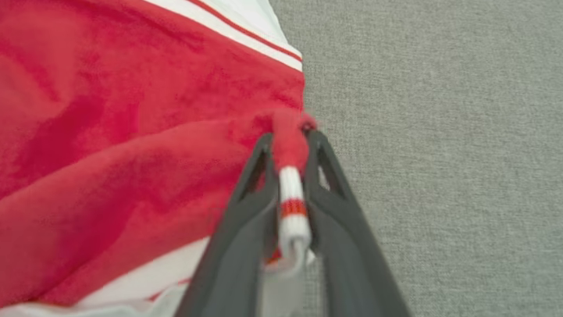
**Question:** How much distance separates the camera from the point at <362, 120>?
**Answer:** Around 19.3 cm.

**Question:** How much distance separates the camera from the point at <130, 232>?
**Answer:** Around 12.2 cm.

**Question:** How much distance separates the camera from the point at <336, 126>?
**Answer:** Around 18.9 cm.

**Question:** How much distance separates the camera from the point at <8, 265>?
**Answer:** Around 10.9 cm.

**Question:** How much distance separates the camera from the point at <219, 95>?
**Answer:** Around 16.8 cm.

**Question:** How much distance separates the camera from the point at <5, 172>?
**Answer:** Around 13.1 cm.

